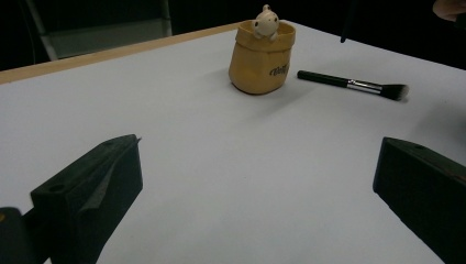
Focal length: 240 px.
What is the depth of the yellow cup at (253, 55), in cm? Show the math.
Real size: about 7.5 cm
Edges: (233, 51), (289, 62)
Apparent size = sqrt((289 - 233)^2 + (62 - 51)^2) = 57 px
Distance = focal length * real size / apparent size = 240 * 7.5 / 57 = 31.6 cm
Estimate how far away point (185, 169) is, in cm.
21.1
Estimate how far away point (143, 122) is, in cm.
26.0
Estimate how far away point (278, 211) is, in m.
0.18
